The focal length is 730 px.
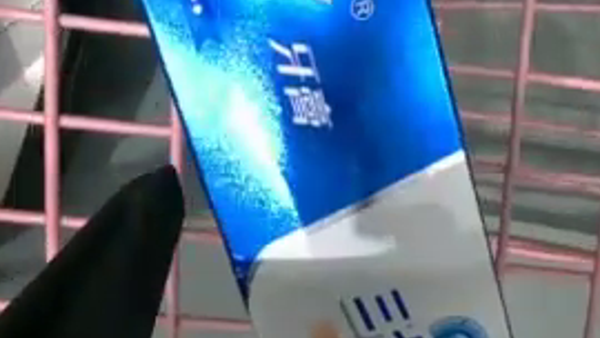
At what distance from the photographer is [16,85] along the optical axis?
57.4 cm

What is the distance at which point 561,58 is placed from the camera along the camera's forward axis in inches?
29.40

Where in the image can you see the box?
[338, 199]

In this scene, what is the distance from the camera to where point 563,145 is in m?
0.763

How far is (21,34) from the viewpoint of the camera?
568mm

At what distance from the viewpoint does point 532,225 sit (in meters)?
0.753
